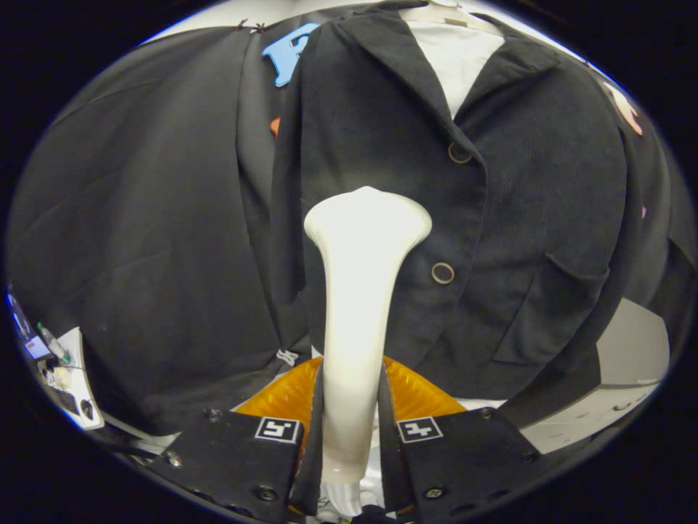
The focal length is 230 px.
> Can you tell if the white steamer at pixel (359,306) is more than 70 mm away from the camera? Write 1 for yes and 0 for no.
1
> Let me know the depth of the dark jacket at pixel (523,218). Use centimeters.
15.6 cm
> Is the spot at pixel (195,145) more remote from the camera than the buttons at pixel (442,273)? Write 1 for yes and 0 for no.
1
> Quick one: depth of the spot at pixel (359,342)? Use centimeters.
11.9 cm
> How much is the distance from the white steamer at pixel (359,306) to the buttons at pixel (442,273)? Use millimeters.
112 mm
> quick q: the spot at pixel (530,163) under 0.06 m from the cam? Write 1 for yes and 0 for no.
0
